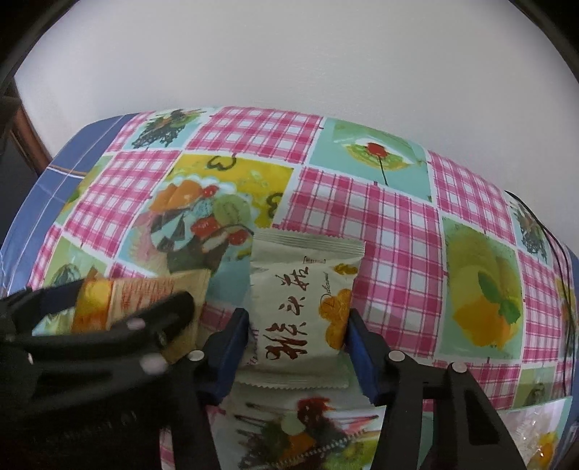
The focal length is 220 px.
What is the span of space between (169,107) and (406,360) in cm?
38.1

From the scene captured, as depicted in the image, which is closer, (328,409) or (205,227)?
(328,409)

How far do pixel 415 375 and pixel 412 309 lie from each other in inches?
2.80

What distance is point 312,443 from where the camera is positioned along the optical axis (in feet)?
0.31

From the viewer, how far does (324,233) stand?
0.15 m

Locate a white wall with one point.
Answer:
[290,54]

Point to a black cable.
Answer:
(554, 246)

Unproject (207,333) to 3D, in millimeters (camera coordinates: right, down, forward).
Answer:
(-51, 47, 120)

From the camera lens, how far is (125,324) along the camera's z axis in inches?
2.51

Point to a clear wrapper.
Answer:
(536,434)

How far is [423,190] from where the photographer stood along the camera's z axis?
0.17 meters

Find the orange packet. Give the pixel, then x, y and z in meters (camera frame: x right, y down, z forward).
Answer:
(145, 293), at (-0.082, 0.021, 0.102)

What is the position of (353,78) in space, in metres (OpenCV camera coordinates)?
(0.062, -0.182, 0.171)

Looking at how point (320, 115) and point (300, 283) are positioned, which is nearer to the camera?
point (300, 283)

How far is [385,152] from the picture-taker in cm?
18.7

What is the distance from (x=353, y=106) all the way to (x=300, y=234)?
0.578 ft

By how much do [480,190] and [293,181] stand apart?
0.21 m

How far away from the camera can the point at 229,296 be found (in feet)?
0.42

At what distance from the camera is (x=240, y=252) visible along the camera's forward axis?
14.1 cm

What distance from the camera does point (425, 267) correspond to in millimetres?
138

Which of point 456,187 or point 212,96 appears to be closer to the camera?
point 456,187
